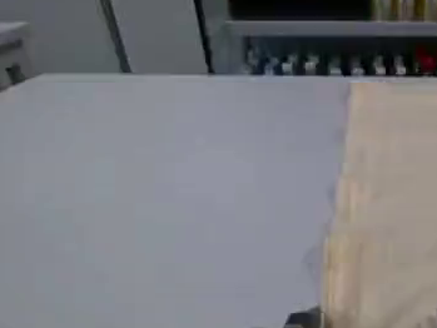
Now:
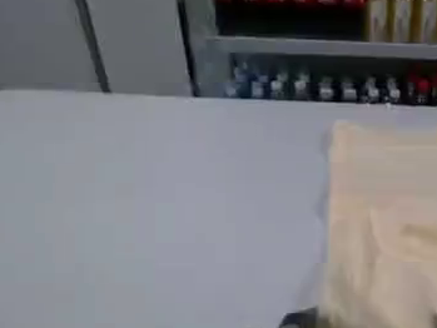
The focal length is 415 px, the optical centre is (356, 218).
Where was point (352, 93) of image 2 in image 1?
[360, 72]
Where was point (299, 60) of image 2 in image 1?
[309, 42]
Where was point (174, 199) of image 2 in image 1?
[194, 156]
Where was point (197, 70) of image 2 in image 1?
[213, 55]
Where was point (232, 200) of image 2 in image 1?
[241, 156]
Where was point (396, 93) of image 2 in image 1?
[402, 70]
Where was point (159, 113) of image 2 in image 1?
[179, 89]
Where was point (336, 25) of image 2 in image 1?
[343, 6]
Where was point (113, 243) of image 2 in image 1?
[147, 188]
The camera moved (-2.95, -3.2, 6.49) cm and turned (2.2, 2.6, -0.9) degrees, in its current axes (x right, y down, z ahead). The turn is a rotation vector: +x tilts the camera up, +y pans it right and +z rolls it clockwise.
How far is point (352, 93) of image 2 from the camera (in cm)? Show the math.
Same point in image 1: (360, 72)
Lens distortion: small
Without the rotation = (360, 72) rotated by (-2.2, -2.6, 0.9) degrees = (343, 90)
Shift in x = 343 − 352 = -9 px, too small to triangulate
Estimated depth ≈ 128.5 cm
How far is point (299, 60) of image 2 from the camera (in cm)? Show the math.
Same point in image 1: (309, 42)
Lens distortion: small
Without the rotation = (309, 42) rotated by (-2.2, -2.6, 0.9) degrees = (293, 59)
Shift in x = 293 − 299 = -6 px, too small to triangulate
Estimated depth ≈ 141.7 cm
